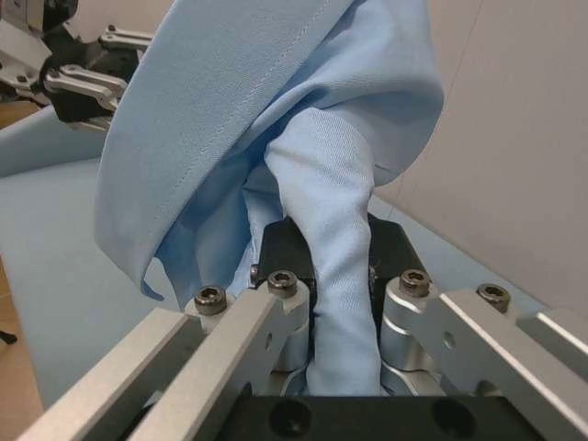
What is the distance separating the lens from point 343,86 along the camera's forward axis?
151mm

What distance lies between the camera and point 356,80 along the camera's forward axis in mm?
151

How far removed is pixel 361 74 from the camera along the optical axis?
0.151m

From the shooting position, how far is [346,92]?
0.153 metres

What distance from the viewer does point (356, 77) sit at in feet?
0.495

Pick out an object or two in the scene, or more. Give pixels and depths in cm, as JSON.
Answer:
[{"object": "shirt", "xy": [277, 110], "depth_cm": 16.1}]

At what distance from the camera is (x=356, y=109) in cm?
15.9

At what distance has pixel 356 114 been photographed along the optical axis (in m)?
0.159

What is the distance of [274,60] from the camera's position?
0.518 ft
